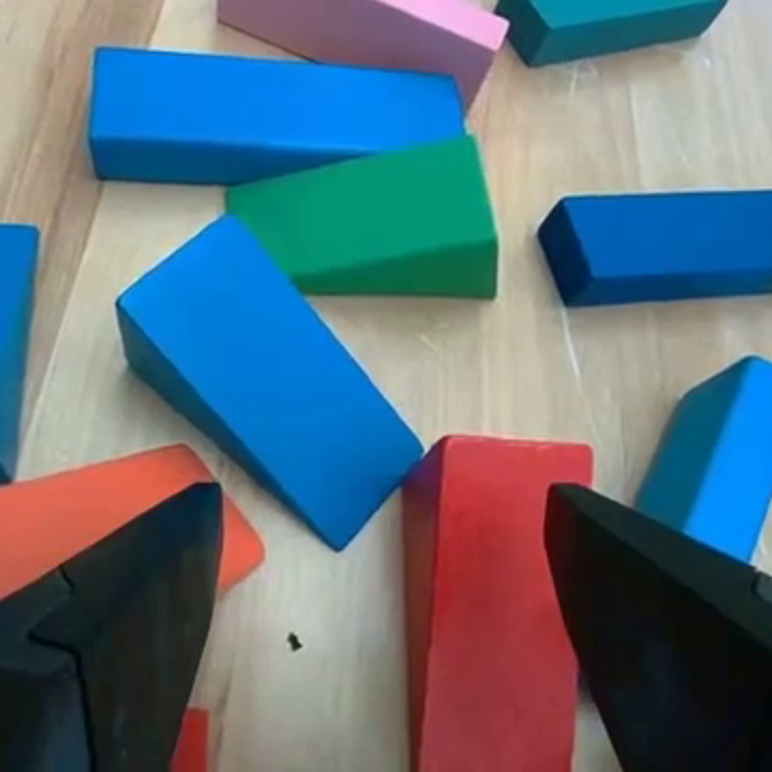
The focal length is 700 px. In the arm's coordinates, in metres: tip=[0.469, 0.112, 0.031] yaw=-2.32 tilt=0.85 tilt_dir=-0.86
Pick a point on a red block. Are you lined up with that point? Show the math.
Red block: at (492, 590)
Going straight down, the gripper lands at: (354, 555)
Gap right in the picture ~ 0.022 m
Gap up in the picture ~ -0.009 m
Picture right, in the arm's axes = (cos(yaw), sin(yaw)) = (cos(-2.32), sin(-2.32)) = (-0.681, -0.732)
Picture up, in the arm's axes = (-sin(yaw), cos(yaw)) = (0.732, -0.681)
Move = gap right * picture right + gap up * picture up = 0.022 * (-0.681, -0.732) + (-0.009) * (0.732, -0.681) = (-0.022, -0.010) m
Target = tip + move = (0.469, 0.112) + (-0.022, -0.010) = (0.447, 0.102) m
Distance to move = sqrt((-0.022)**2 + (-0.010)**2) = 0.024 m
Lined up (within 0.02 m)? 0.024 >= 0.02, so no
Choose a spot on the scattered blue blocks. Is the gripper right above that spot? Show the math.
Scattered blue blocks: at (262, 376)
Going straight down, the gripper lands at: (354, 555)
Gap right in the picture ~ -0.020 m
Gap up in the picture ~ 0.029 m
Picture right, in the arm's axes = (cos(yaw), sin(yaw)) = (cos(-2.32), sin(-2.32)) = (-0.681, -0.732)
Picture up, in the arm's axes = (-sin(yaw), cos(yaw)) = (0.732, -0.681)
Move = gap right * picture right + gap up * picture up = -0.020 * (-0.681, -0.732) + 0.029 * (0.732, -0.681) = (0.035, -0.005) m
Target = tip + move = (0.469, 0.112) + (0.035, -0.005) = (0.504, 0.107) m
Distance to move = sqrt(0.035**2 + (-0.005)**2) = 0.035 m
Lined up (within 0.02 m)? 0.035 >= 0.02, so no
